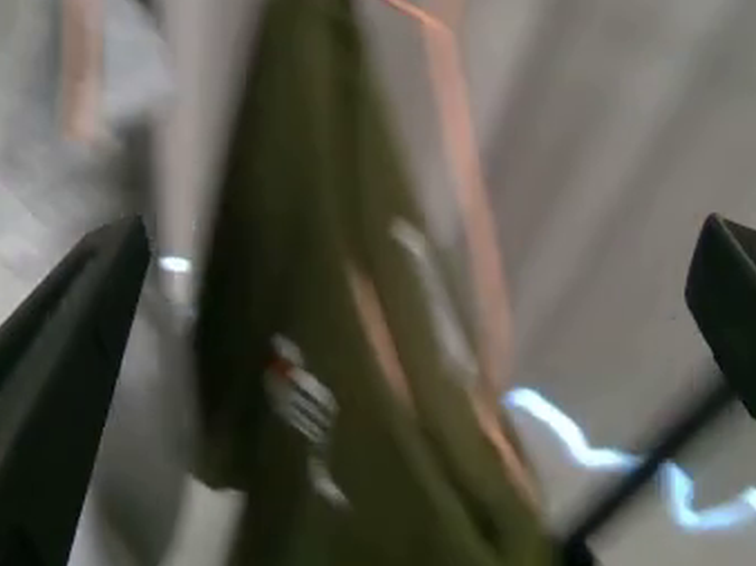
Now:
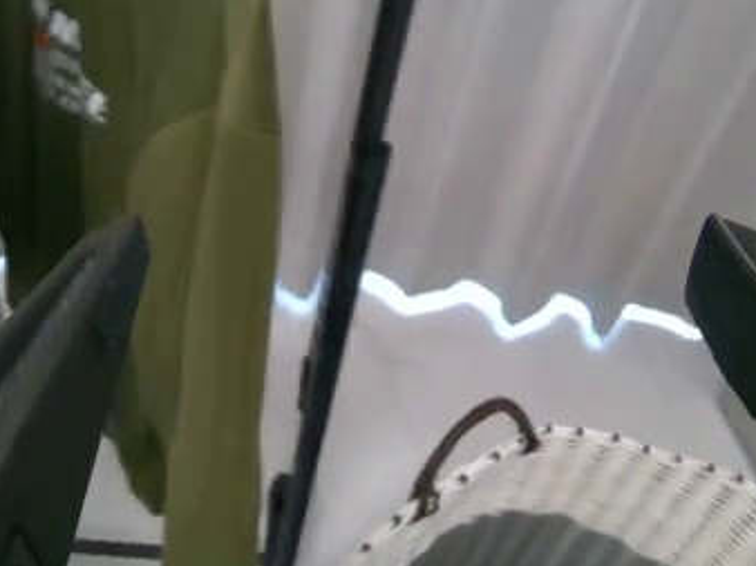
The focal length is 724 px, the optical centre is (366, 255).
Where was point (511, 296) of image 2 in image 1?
[701, 479]
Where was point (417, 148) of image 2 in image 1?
[640, 323]
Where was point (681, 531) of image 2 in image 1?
out of view
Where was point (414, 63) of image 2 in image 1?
[661, 248]
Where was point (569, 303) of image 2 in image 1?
out of view
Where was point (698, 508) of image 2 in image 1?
out of view
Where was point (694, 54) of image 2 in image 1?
out of view
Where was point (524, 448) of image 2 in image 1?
out of view
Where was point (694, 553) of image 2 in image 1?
out of view
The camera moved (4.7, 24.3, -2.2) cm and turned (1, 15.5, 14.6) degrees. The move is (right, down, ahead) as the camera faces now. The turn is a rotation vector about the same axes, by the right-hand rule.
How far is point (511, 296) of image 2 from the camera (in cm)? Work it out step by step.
In image 1: (701, 479)
Lens distortion: small
Corrected for the turn = (701, 479) rotated by (-1, -15.5, -14.6) degrees = (530, 412)
Shift in y = 412 - 296 = 116 px
Pixels from centre = 412 - 255 = 157 px
Depth = (focal length * move down - pixels from centre * move ahead) / shift = (724 * 24.3 - 157 * (-2.2)) / 116 = (17593.2 - (-345.4)) / 116 = 17938.6 / 116 = 154.6 cm
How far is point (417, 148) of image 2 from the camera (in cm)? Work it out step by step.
In image 1: (640, 323)
Lens distortion: small
Corrected for the turn = (640, 323) rotated by (-1, -15.5, -14.6) degrees = (443, 288)
Shift in y = 288 - 148 = 140 px
Pixels from centre = 288 - 255 = 33 px
Depth = (focal length * move down - pixels from centre * move ahead) / shift = (724 * 24.3 - 33 * (-2.2)) / 140 = (17593.2 - (-72.6)) / 140 = 17665.8 / 140 = 126.2 cm
